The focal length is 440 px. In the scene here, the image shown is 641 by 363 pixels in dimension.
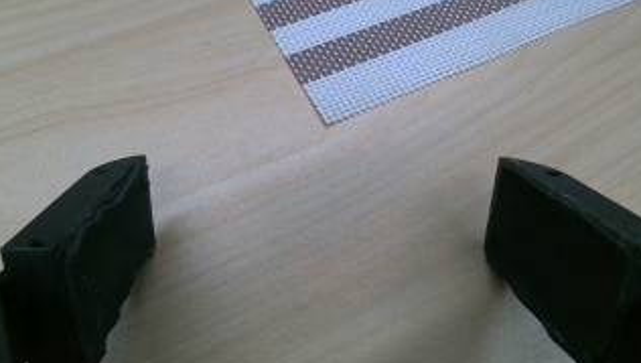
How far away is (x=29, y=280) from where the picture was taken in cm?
5.9

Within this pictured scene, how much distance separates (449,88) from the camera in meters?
0.128

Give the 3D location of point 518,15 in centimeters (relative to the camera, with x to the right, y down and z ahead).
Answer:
(6.2, -5.3, 14.2)

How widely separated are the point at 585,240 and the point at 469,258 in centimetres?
3.8

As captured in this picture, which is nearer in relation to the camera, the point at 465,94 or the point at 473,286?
the point at 473,286

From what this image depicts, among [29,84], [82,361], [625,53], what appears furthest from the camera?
[625,53]

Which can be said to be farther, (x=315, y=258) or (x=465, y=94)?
(x=465, y=94)

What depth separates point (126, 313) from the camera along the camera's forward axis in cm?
9.5

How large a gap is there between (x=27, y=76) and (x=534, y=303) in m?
0.138

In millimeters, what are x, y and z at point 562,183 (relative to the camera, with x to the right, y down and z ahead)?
(42, 0, 80)

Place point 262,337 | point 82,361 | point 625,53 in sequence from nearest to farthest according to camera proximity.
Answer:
point 82,361 → point 262,337 → point 625,53

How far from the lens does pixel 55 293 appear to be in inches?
2.36

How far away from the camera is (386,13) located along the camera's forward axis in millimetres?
138

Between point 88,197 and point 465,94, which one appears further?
point 465,94

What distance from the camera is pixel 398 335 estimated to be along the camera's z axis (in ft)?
0.323

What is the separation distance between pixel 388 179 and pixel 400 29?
0.051 m

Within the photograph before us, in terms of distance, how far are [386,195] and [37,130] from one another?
94mm

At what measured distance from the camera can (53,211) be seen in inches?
2.62

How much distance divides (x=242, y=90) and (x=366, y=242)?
0.054m

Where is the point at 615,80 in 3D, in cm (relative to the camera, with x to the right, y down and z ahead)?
(8.6, -3.0, 13.4)

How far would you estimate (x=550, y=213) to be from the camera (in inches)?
3.06

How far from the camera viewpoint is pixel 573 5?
0.146m
